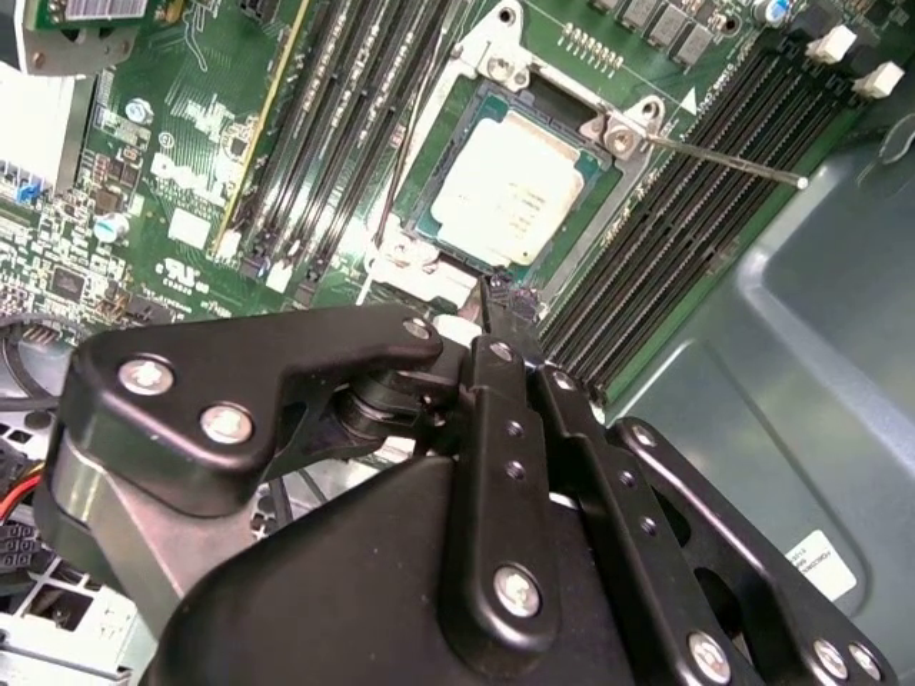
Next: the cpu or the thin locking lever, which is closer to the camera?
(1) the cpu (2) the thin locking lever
(2)
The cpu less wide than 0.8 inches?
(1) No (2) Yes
(1)
